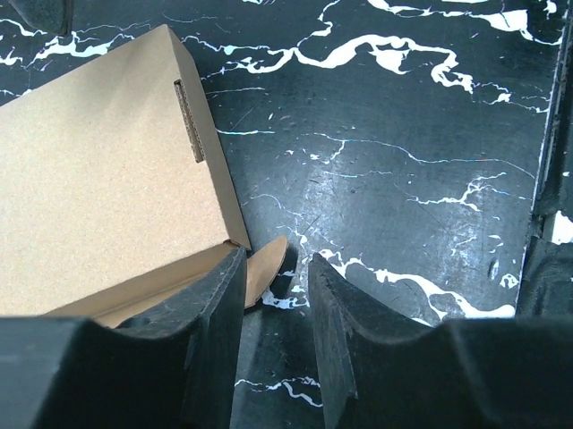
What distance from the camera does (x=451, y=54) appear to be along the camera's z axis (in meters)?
0.18

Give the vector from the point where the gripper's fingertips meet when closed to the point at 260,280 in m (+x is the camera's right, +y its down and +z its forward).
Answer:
(-0.007, 0.010, 0.011)

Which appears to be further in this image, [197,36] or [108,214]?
[197,36]

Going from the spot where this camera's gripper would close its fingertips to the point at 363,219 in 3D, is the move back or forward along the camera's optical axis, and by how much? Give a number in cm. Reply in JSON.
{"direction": "forward", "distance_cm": 2.2}

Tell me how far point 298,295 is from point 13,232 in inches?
5.79

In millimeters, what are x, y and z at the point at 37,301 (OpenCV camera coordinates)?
(-114, 40, 162)

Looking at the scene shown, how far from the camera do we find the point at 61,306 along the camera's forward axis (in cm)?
15.9

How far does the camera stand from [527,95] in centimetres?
16.9

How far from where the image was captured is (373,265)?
164 mm

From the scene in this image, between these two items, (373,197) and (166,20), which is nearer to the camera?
(373,197)

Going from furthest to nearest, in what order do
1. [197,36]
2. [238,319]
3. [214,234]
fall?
1. [197,36]
2. [214,234]
3. [238,319]

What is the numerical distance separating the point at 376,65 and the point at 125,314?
0.19 metres

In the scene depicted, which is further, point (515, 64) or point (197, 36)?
point (197, 36)

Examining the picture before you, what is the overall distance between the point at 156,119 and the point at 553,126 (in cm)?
19.1

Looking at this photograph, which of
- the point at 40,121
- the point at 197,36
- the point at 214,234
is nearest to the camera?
the point at 214,234

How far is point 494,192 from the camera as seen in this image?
16.1 centimetres

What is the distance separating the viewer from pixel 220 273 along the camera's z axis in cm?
11.5

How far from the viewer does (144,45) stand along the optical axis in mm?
191

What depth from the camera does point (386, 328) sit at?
7.1cm

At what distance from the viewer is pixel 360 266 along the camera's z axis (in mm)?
165

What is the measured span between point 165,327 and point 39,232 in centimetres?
14.0

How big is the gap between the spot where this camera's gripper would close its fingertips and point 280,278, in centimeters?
2.6

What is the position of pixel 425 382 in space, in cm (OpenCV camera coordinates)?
(1.5, 1.7, 3.6)

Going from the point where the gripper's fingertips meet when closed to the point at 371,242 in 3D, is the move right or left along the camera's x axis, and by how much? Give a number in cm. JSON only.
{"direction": "right", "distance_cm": 4.5}

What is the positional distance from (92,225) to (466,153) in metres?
0.18

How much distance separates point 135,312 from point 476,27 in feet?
0.76

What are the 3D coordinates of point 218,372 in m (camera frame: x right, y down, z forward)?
(-0.014, 0.037, 0.083)
